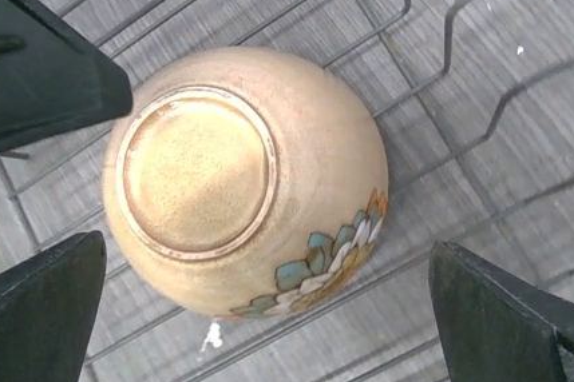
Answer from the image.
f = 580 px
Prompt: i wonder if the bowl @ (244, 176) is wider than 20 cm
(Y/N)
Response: N

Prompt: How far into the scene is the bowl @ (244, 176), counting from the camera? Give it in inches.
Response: 7.0

